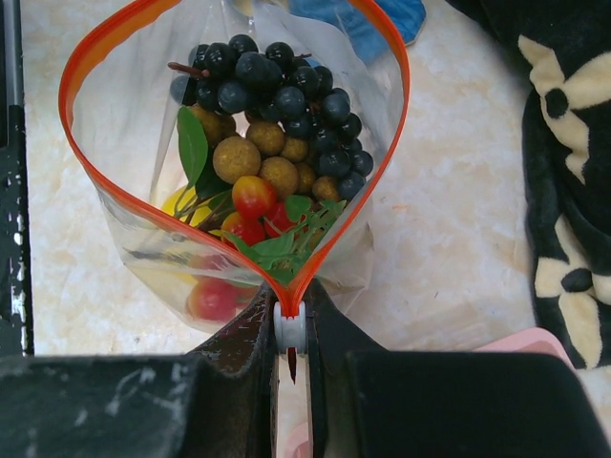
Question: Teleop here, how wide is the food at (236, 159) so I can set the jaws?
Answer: It's about 0.026 meters across.

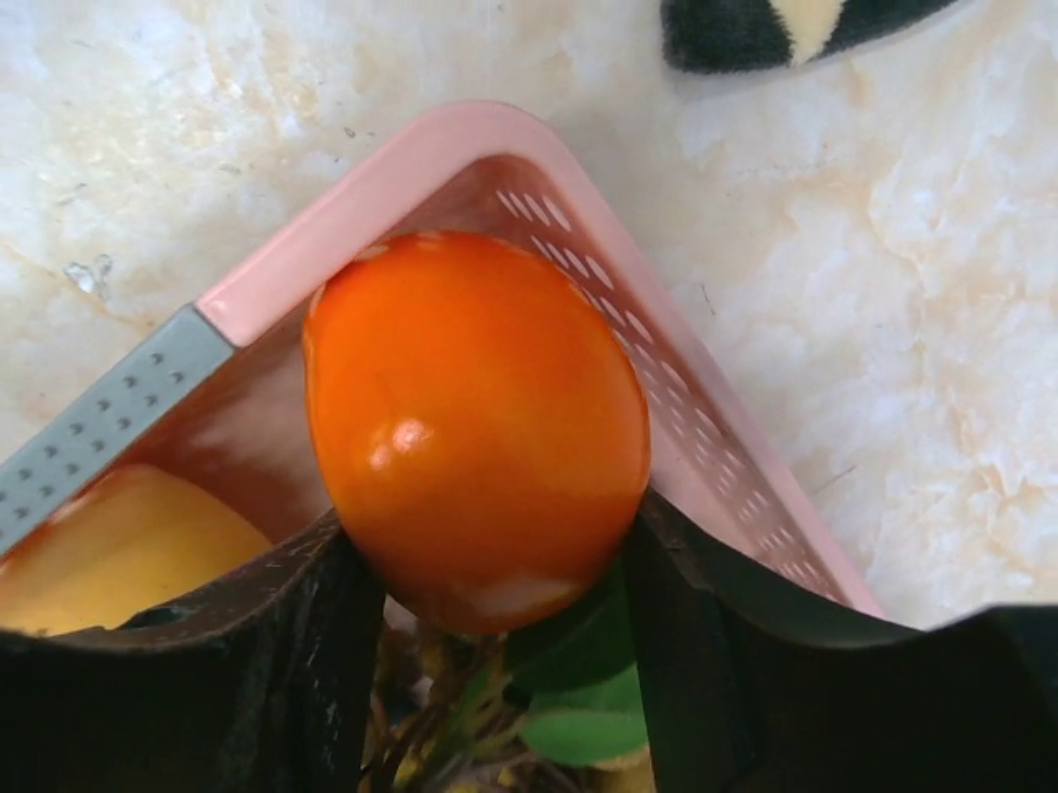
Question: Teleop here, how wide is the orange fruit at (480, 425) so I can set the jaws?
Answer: It's about 0.059 meters across.

